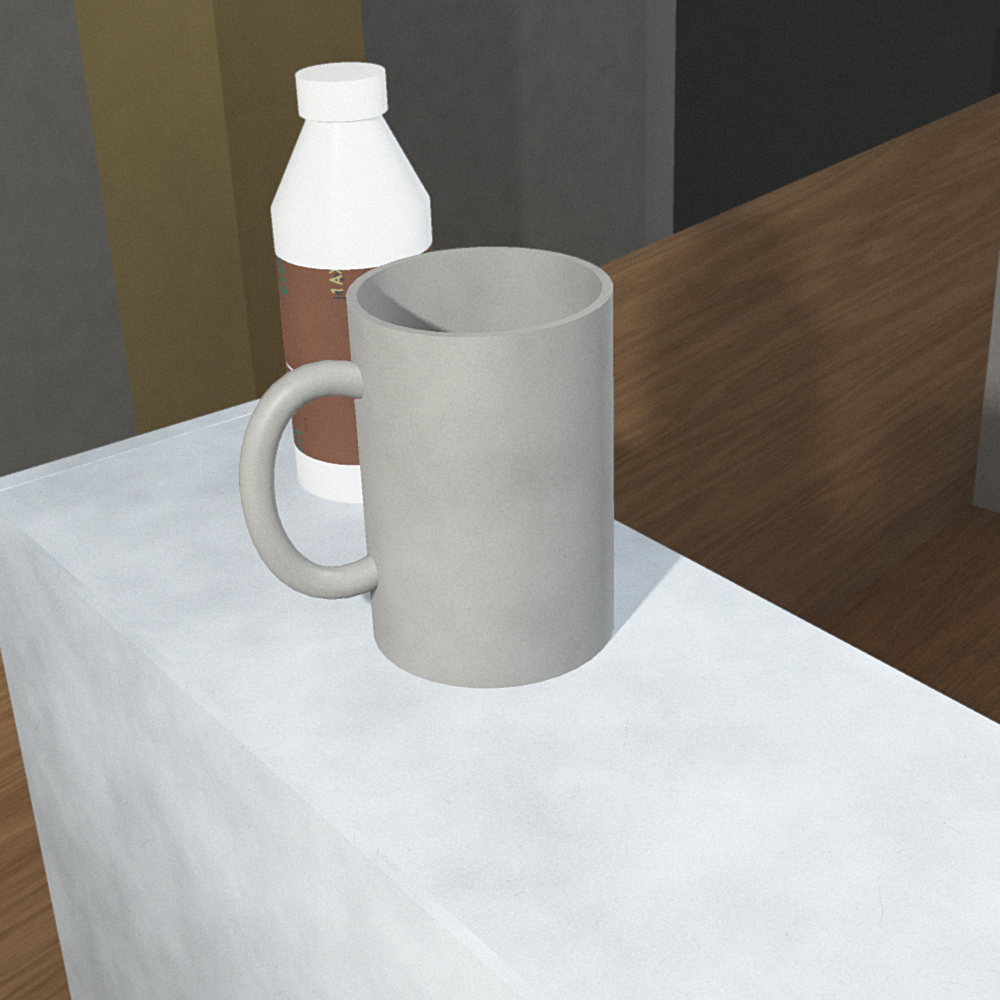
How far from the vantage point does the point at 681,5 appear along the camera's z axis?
2.538m

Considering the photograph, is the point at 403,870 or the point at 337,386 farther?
the point at 337,386

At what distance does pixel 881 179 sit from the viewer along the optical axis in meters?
1.460

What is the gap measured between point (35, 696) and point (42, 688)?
0.013m

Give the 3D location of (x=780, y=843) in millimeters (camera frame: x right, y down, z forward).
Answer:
(71, 87, 412)

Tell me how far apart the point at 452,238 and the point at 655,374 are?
315.6cm

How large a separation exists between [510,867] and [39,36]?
3.153 meters

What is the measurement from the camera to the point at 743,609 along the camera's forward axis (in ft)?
1.690

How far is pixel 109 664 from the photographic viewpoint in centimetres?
53.5

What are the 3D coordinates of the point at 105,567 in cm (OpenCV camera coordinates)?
(-13.4, 2.3, 55.4)

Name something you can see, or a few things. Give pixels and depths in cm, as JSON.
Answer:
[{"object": "mug", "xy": [467, 463], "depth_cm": 44.7}]

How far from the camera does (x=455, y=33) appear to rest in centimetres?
415.2

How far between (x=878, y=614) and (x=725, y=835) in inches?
49.35

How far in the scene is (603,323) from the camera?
45.2 cm

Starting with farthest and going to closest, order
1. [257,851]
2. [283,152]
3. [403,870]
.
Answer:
1. [283,152]
2. [257,851]
3. [403,870]

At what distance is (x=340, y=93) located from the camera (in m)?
0.537

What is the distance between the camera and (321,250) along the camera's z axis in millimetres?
549

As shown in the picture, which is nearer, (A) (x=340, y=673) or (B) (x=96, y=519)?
(A) (x=340, y=673)
